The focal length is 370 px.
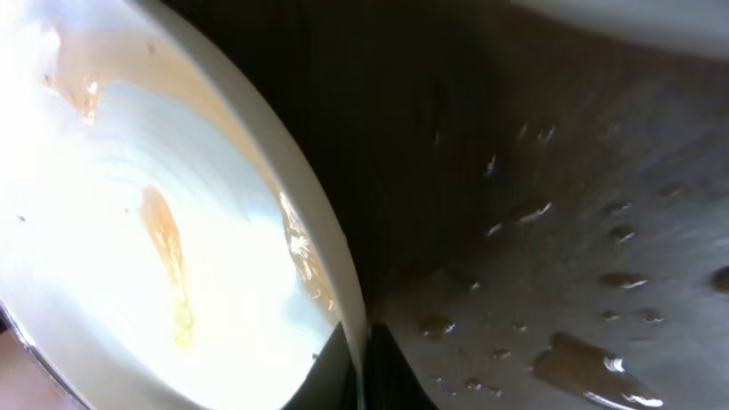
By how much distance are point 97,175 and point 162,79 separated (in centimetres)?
6.4

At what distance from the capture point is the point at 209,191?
0.113 meters

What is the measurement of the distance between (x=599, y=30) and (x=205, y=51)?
84mm

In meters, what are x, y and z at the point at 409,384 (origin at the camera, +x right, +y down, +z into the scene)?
(0.008, 0.030, 0.062)

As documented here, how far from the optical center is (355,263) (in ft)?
0.319

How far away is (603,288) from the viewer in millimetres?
73

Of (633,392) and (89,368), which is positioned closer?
(633,392)

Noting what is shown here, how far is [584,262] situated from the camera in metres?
0.072

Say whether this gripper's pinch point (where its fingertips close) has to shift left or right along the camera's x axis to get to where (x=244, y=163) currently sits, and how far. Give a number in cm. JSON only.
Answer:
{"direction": "left", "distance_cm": 3.2}

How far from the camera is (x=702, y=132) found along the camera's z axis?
2.24 inches

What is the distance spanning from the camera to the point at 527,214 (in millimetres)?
73

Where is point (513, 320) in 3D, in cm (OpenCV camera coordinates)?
(3.5, 2.7, 8.4)

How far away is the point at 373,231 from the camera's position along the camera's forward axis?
0.091 meters

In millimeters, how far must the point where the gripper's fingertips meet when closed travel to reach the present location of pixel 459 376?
29

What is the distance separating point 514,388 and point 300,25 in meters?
0.100

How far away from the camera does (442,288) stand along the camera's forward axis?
0.089 metres

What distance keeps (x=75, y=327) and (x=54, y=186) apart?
0.066 metres

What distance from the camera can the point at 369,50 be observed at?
7.4 cm

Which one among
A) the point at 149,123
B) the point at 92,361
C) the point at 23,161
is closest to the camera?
the point at 149,123

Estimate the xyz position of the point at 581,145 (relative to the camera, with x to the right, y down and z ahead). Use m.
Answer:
(0.039, -0.010, 0.065)

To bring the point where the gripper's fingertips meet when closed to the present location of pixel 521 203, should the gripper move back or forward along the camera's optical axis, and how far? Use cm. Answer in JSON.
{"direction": "back", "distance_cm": 2.2}

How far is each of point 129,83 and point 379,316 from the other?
0.102 metres

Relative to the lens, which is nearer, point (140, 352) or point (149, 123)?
point (149, 123)

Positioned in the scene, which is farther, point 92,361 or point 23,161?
point 92,361

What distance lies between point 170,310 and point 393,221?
11.6cm

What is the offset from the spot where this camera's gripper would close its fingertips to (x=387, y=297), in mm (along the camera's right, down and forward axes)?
(7, -10, 3)

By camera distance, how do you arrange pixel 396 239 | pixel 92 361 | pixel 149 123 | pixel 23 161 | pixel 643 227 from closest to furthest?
1. pixel 643 227
2. pixel 396 239
3. pixel 149 123
4. pixel 23 161
5. pixel 92 361
